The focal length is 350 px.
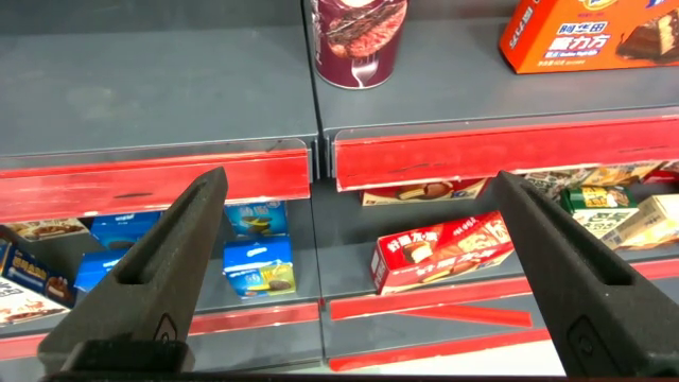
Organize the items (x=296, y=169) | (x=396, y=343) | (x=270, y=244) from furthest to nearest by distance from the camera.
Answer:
(x=396, y=343) > (x=270, y=244) > (x=296, y=169)

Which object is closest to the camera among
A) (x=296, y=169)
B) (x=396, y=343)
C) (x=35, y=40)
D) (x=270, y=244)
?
(x=296, y=169)

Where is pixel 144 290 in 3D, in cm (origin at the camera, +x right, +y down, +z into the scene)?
(-4.1, 2.1, 7.4)

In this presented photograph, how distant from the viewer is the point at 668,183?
0.642 m

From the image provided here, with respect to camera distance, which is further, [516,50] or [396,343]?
[396,343]

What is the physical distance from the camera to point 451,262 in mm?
519

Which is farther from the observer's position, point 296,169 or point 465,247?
point 465,247

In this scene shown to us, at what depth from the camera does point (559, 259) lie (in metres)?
0.086

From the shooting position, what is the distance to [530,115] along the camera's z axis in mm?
255

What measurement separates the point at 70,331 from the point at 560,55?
0.327m

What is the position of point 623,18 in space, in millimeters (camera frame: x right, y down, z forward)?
(206, -124, 245)

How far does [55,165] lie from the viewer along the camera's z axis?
24.7cm

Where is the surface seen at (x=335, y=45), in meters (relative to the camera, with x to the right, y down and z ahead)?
(-0.001, -0.101, 0.238)

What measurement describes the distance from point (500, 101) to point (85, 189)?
308 millimetres

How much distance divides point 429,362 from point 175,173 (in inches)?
35.75

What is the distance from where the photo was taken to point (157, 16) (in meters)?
0.339

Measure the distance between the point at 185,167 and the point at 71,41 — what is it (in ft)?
0.637

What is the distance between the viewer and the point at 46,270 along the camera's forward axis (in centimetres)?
48.9

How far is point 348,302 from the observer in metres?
0.560

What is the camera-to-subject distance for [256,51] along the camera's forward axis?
304 millimetres

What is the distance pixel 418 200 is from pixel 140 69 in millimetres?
493

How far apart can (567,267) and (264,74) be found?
0.858ft

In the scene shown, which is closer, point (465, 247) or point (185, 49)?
point (185, 49)
